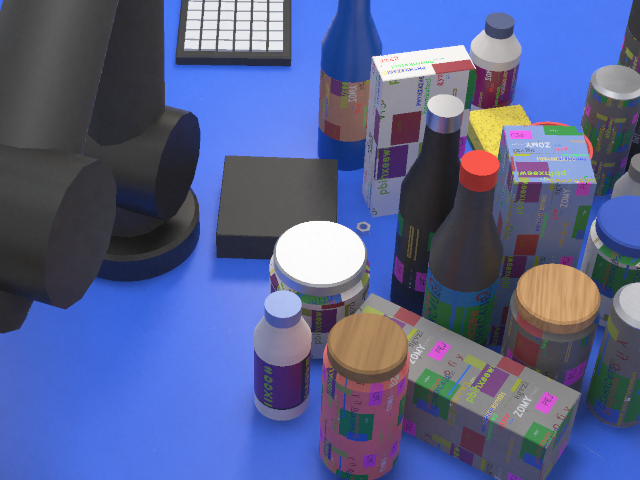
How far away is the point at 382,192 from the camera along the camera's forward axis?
1.28 m

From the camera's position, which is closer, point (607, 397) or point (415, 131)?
point (607, 397)

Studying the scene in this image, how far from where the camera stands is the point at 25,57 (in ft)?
2.87

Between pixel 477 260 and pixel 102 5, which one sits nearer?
pixel 102 5

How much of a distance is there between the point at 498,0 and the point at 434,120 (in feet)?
1.86

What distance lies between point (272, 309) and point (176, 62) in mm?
507

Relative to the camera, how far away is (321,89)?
1301mm

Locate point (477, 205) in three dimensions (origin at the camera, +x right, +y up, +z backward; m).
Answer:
(0.124, 0.027, -1.026)

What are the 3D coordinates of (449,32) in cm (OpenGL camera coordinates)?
(15.2, 24.4, -153.0)

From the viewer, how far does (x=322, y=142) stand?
4.402 feet

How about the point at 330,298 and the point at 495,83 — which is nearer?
the point at 330,298

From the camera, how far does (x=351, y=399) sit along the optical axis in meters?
1.00

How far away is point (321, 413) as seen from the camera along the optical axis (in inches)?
41.39

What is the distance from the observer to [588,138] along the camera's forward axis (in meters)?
1.29

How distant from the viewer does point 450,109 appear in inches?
41.75

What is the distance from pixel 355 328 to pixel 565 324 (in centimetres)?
17.2

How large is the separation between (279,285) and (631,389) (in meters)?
0.31
